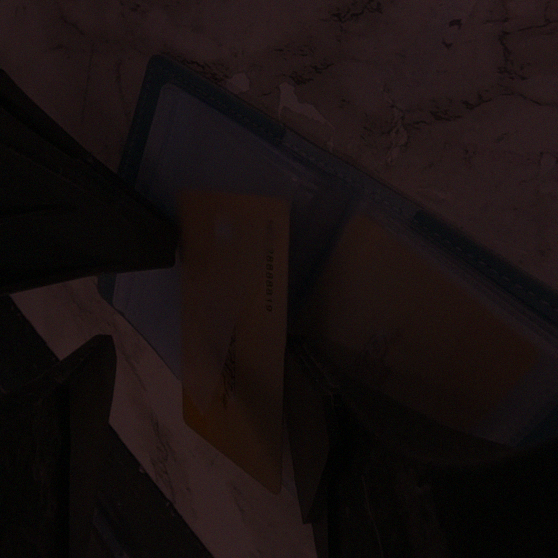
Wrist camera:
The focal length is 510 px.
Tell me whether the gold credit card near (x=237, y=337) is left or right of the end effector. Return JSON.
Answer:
{"answer": "right"}
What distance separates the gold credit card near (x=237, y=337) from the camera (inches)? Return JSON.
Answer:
{"answer_in": 6.0}
